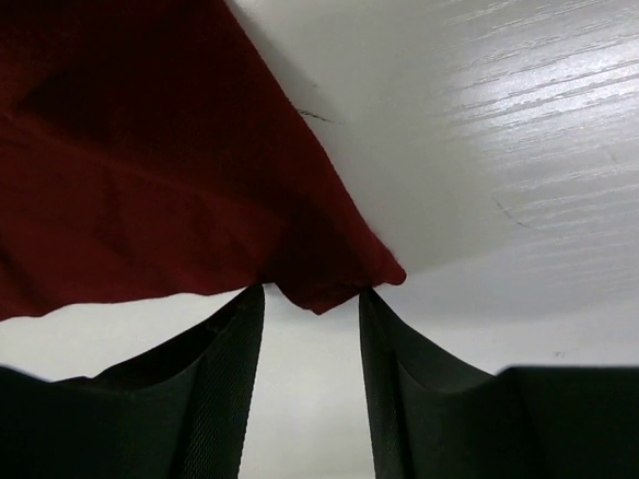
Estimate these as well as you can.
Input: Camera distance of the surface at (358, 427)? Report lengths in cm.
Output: Approximately 21.2 cm.
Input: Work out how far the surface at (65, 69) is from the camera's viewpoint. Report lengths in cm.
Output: Approximately 10.0 cm.
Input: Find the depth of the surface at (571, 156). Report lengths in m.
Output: Approximately 0.116 m.
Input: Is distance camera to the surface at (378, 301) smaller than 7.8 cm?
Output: No.
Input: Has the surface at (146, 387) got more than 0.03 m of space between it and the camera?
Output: Yes.
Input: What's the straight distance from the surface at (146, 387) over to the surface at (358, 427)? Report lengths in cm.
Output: Approximately 17.1 cm.
